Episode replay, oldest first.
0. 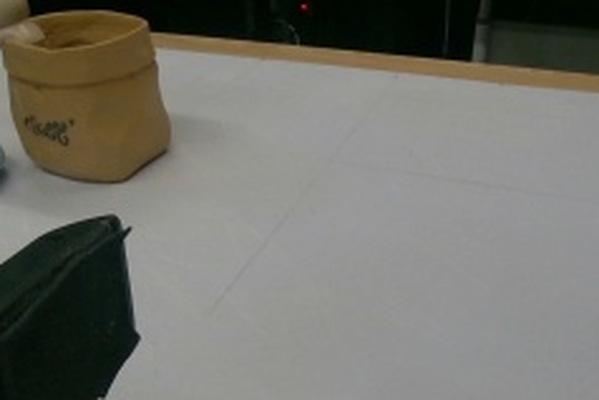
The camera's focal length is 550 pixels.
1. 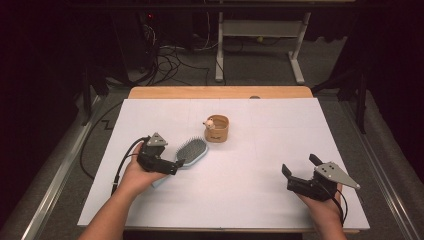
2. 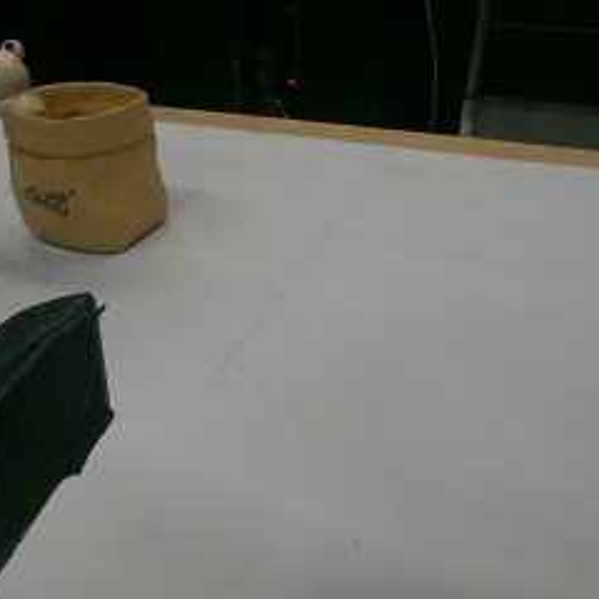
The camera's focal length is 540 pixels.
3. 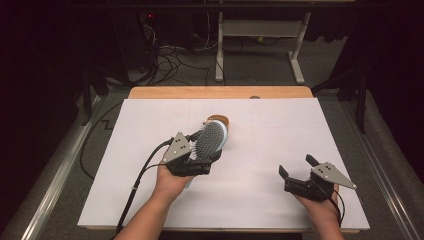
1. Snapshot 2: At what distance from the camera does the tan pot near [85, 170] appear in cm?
about 28 cm
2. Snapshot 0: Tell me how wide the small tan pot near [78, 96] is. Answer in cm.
about 8 cm
